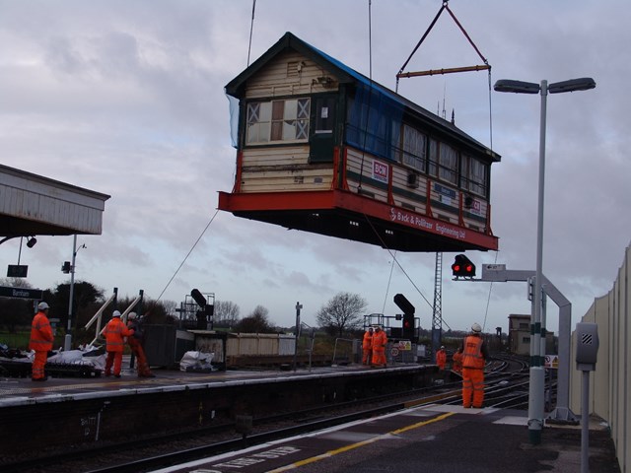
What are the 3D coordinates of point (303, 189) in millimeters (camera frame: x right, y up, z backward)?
(-304, 1154, -19594)

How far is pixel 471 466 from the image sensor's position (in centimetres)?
1012

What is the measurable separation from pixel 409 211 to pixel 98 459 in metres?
12.5

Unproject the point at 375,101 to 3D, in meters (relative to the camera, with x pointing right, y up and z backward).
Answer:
(1.54, 3.47, -20.50)

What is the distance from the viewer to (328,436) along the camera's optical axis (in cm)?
1267

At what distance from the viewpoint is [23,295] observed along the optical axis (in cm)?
1953

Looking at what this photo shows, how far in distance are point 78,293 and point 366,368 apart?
39.6 metres

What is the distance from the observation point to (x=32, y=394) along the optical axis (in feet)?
39.8

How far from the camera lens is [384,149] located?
827 inches

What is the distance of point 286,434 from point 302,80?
382 inches

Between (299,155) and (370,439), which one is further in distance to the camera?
(299,155)

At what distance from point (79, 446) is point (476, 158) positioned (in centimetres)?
1787

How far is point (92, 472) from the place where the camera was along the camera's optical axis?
31.7ft

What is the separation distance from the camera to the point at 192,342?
21.8 m

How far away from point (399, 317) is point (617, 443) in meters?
24.2

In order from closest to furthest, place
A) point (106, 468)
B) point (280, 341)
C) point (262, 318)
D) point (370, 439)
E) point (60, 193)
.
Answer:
point (106, 468)
point (370, 439)
point (60, 193)
point (280, 341)
point (262, 318)

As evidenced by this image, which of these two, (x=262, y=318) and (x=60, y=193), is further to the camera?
(x=262, y=318)

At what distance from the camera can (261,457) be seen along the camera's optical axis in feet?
34.9

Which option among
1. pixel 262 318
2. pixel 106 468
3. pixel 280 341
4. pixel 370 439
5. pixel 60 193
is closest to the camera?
pixel 106 468

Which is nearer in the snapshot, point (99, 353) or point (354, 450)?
point (354, 450)

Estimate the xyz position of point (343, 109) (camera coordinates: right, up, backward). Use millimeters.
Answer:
(685, 3089, -19391)

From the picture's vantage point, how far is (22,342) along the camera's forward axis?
138 feet

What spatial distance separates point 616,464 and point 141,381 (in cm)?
946
